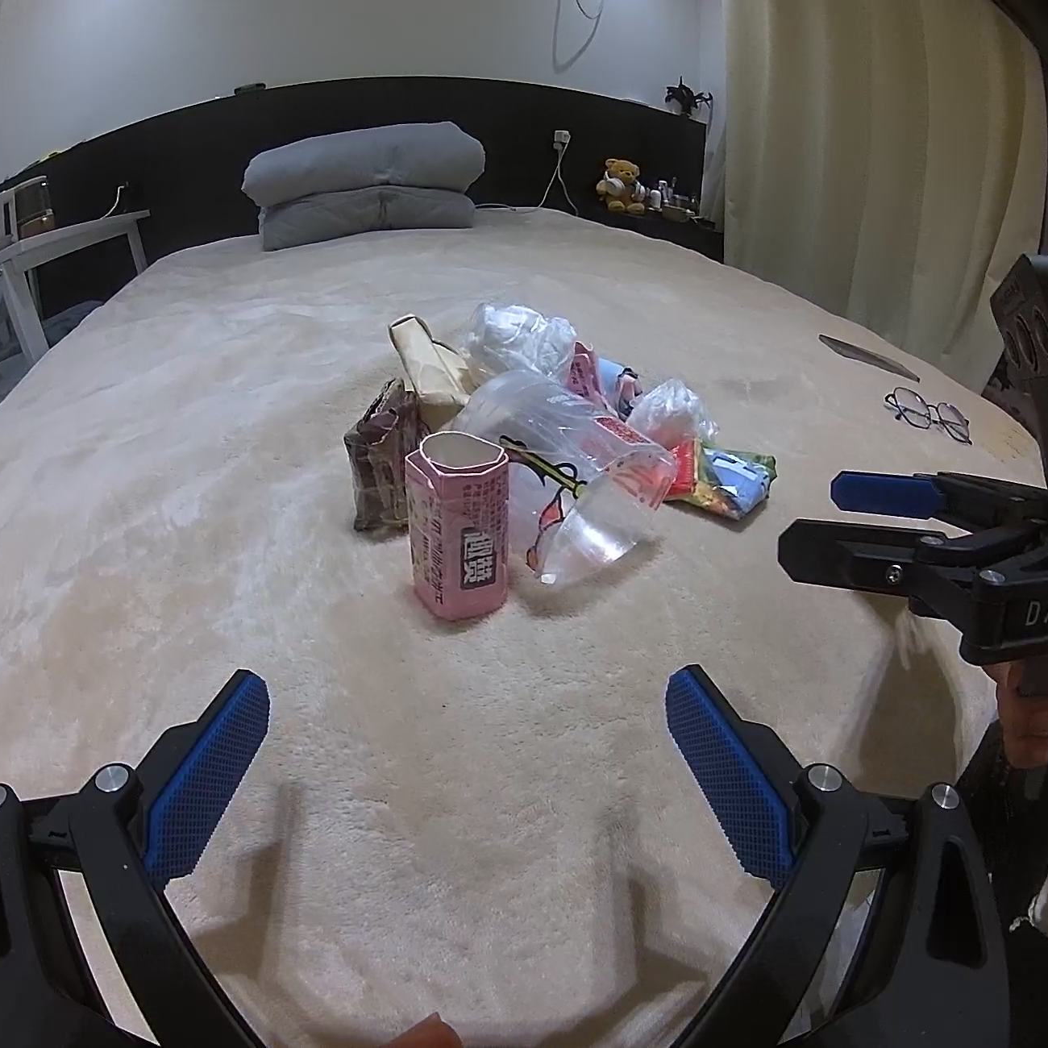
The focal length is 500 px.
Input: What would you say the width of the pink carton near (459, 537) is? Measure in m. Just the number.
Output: 0.035
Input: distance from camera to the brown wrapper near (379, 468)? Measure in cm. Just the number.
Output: 20.7
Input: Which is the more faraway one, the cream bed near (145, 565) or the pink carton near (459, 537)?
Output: cream bed
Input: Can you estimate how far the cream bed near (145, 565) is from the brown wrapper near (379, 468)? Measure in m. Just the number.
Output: 0.121
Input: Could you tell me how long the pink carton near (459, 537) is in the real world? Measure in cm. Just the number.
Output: 7.0
